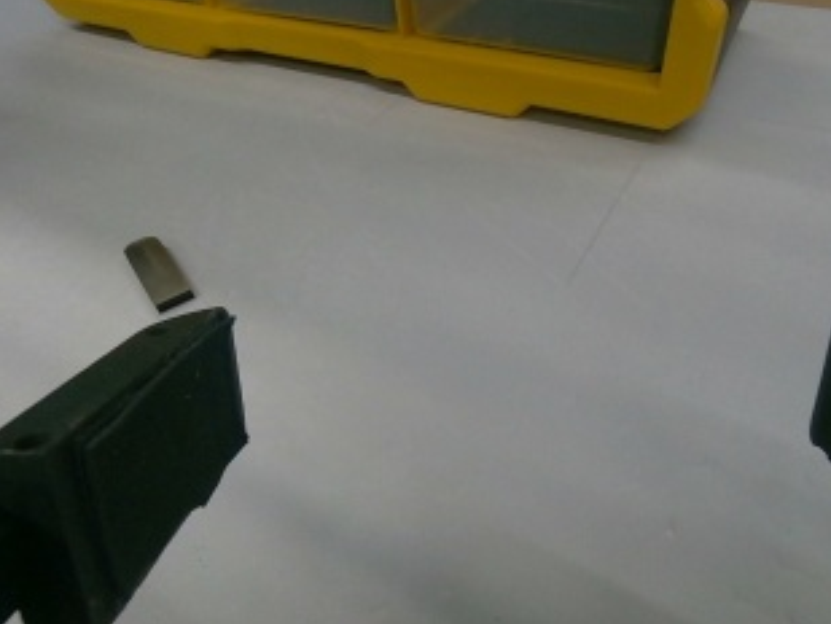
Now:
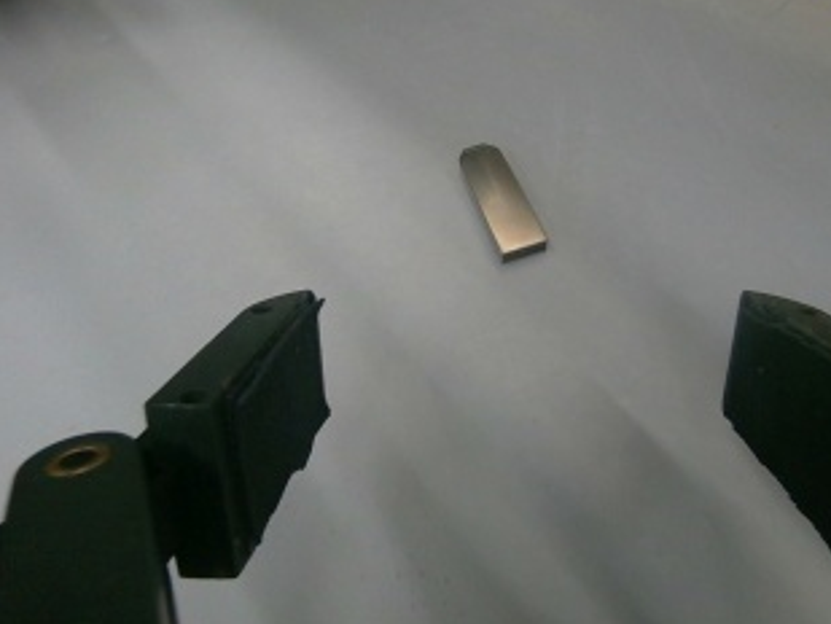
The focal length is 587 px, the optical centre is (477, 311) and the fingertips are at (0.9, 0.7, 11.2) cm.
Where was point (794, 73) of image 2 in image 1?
[389, 153]
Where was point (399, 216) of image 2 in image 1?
[74, 300]
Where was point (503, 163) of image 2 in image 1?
[160, 246]
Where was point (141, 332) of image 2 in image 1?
out of view
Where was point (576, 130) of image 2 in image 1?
[222, 215]
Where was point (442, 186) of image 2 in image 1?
[111, 273]
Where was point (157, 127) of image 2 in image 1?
out of view
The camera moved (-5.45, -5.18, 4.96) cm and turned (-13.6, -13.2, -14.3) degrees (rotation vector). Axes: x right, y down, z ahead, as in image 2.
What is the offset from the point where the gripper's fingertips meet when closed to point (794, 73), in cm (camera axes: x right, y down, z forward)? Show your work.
In image 1: (389, 153)
Lens distortion: small
Without the rotation = (389, 153) rotated by (13.6, 13.2, 14.3) degrees = (587, -11)
Shift in x = 587 - 794 = -207 px
Pixels from centre = 587 - 477 = 110 px
Depth = (focal length * move right - pixels from centre * move ahead) / shift = (587 * (-5.45) - 110 * 4.96) / (-207) = (-3199.15 - 545.6) / (-207) = -3744.75 / (-207) = 18.1 cm
Right of the camera = (x - centre x) * depth / focal length = (794 - 477) * 18.1 / 587 = 9.8 cm
Down from the camera = (y - centre y) * depth / focal length = (73 - 311) * 18.1 / 587 = -7.3 cm
Offset = (right, down, depth) - fingertips = (9.8, -7.3, 18.1) - (0.9, 0.7, 11.2) = (8.9, -8.0, 6.9) cm
Between the fingers? no
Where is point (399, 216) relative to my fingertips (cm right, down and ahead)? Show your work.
In image 1: (74, 300)
Lens distortion: small
Without the rotation = (74, 300) rotated by (13.6, 13.2, 14.3) degrees = (264, 90)
Shift in x = 264 - 399 = -135 px
Pixels from centre = 264 - 477 = -213 px
Depth = (focal length * move right - pixels from centre * move ahead) / shift = (587 * (-5.45) - (-213) * 4.96) / (-135) = (-3199.15 - (-1056.48)) / (-135) = -2142.67 / (-135) = 15.9 cm
Right of the camera = (x - centre x) * depth / focal length = (399 - 477) * 15.9 / 587 = -2.1 cm
Down from the camera = (y - centre y) * depth / focal length = (216 - 311) * 15.9 / 587 = -2.6 cm
Offset = (right, down, depth) - fingertips = (-2.1, -2.6, 15.9) - (0.9, 0.7, 11.2) = (-3.0, -3.3, 4.7) cm
Between the fingers? no
